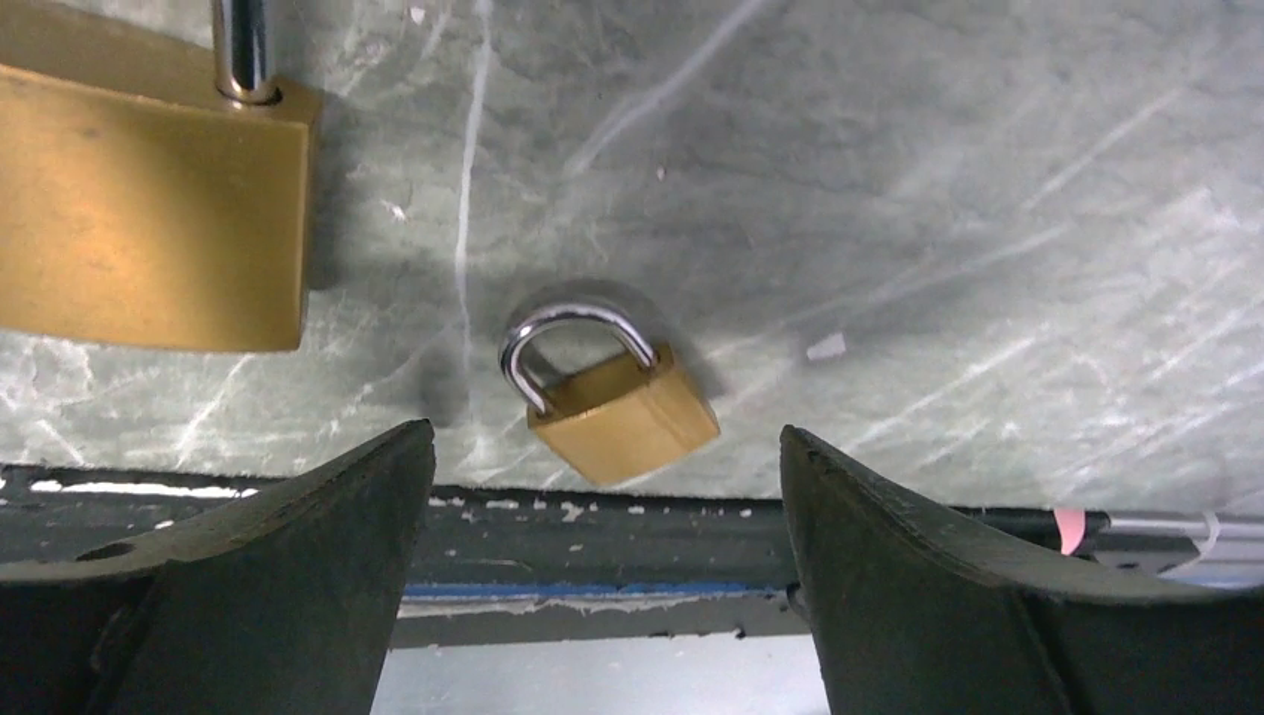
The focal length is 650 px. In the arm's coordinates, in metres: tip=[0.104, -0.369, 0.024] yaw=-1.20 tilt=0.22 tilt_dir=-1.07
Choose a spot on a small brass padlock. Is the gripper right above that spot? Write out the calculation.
Small brass padlock: at (620, 417)
Where the gripper would land: (604, 436)
Offset right in the image ≈ 0.004 m
Offset up in the image ≈ 0.007 m
Image right, in the arm's axes = (cos(yaw), sin(yaw)) = (cos(-1.20), sin(-1.20)) = (0.362, -0.932)
Image up, in the arm's axes = (-sin(yaw), cos(yaw)) = (0.932, 0.362)
Move = offset right * image right + offset up * image up = 0.004 * (0.362, -0.932) + 0.007 * (0.932, 0.362) = (0.008, -0.001) m
Target = tip + move = (0.104, -0.369) + (0.008, -0.001) = (0.112, -0.370) m
Distance to move = sqrt(0.008^2 + (-0.001)^2) = 0.008 m
Lined up (within 0.02 m)? 0.008 < 0.02, so yes
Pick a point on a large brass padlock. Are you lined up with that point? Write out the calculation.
Large brass padlock: at (160, 134)
Where the gripper would land: (604, 436)
Offset right in the image ≈ -0.053 m
Offset up in the image ≈ 0.084 m
Image right, in the arm's axes = (cos(yaw), sin(yaw)) = (cos(-1.20), sin(-1.20)) = (0.362, -0.932)
Image up, in the arm's axes = (-sin(yaw), cos(yaw)) = (0.932, 0.362)
Move = offset right * image right + offset up * image up = -0.053 * (0.362, -0.932) + 0.084 * (0.932, 0.362) = (0.059, 0.080) m
Target = tip + move = (0.104, -0.369) + (0.059, 0.080) = (0.163, -0.289) m
Distance to move = sqrt(0.059^2 + 0.080^2) = 0.099 m
Lined up (within 0.02 m)? 0.099 >= 0.02, so no
